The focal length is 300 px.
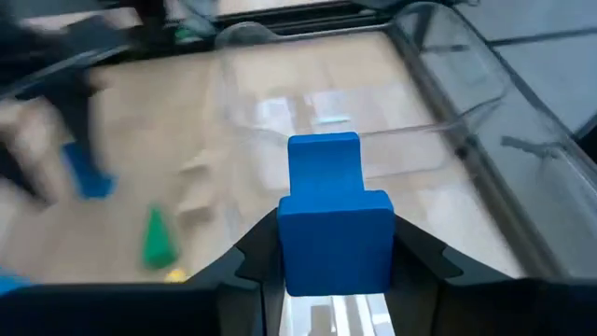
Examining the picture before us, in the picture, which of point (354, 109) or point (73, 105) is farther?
point (354, 109)

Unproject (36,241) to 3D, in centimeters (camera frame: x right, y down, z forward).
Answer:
(-26.6, 7.3, 30.3)

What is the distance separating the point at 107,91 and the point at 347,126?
347 mm

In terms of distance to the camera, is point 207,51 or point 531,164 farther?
point 207,51

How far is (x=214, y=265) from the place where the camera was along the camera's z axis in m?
0.067

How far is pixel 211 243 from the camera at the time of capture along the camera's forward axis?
29.4 centimetres

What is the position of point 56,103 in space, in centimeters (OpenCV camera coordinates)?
(-16.2, -4.3, 19.9)

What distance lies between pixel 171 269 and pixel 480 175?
12.58 inches

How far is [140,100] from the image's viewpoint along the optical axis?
422 millimetres

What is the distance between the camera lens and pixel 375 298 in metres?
0.259

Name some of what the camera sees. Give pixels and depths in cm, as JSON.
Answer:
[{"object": "blue block", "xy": [333, 219], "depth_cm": 7.8}]

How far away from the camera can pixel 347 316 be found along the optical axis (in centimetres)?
25.1

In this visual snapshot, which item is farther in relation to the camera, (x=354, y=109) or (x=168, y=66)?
(x=168, y=66)

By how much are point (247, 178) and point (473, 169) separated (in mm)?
243

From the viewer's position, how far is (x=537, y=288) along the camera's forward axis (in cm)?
3.9

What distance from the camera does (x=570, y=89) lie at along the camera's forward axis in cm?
160.2

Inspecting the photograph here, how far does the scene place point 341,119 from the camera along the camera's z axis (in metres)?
0.384
